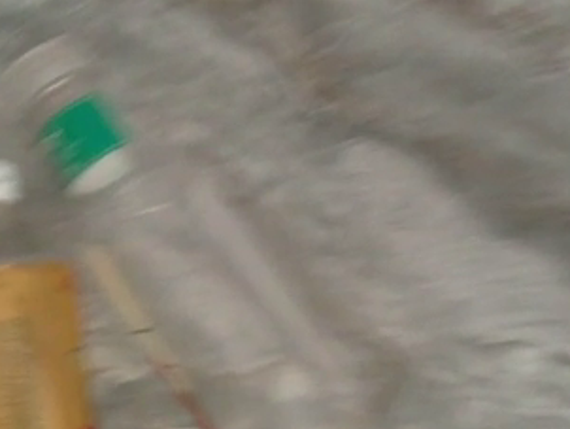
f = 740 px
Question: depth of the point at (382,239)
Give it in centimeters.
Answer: 38

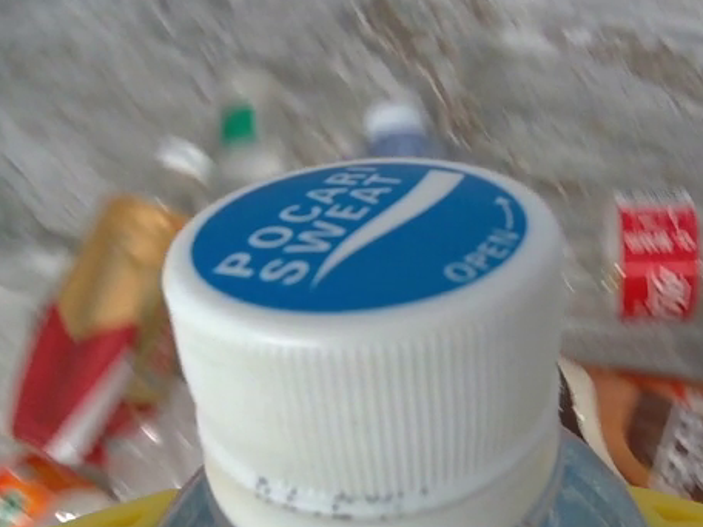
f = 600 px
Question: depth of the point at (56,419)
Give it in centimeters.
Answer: 30

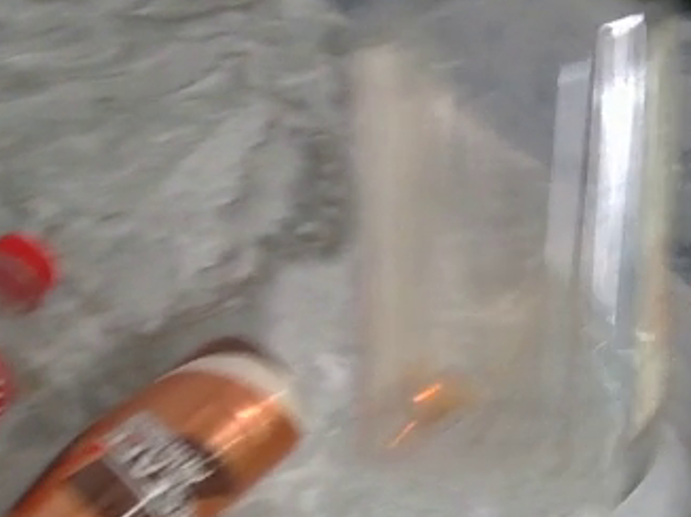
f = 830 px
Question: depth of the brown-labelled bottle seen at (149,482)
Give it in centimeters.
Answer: 29

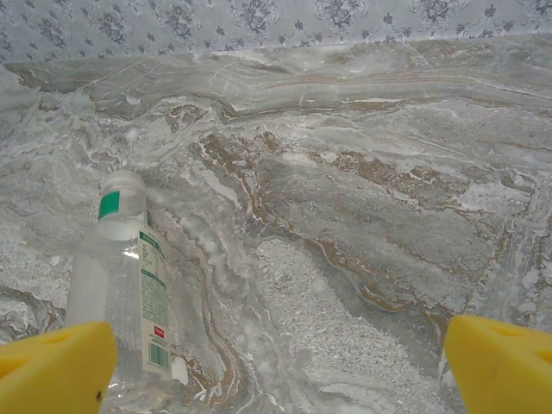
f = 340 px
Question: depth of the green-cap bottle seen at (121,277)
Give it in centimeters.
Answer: 24

